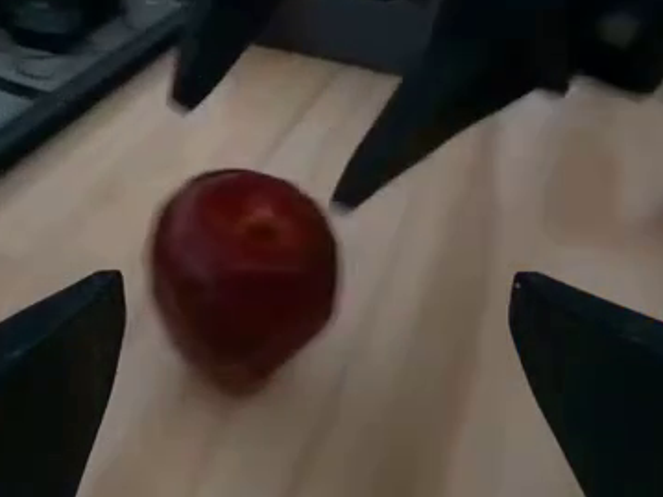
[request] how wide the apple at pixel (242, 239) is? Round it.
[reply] The real width of the apple at pixel (242, 239) is roughly 7 cm.
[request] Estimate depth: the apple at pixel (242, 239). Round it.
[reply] The range from the camera to the apple at pixel (242, 239) is 20 cm.
